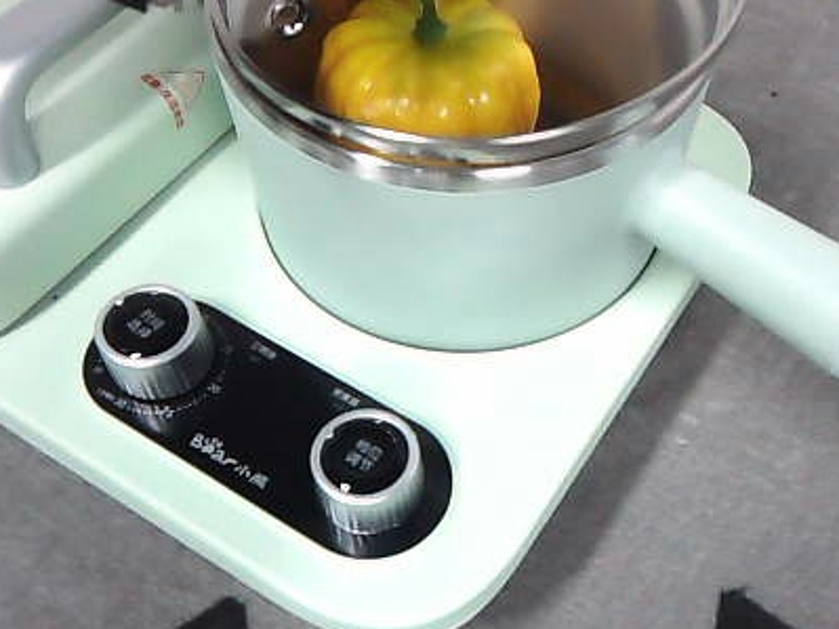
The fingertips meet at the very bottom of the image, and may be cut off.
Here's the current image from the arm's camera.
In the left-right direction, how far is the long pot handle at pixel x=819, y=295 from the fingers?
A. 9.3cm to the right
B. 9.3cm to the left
A. 9.3cm to the right
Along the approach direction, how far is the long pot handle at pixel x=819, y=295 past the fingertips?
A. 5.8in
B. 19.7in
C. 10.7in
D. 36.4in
A. 5.8in
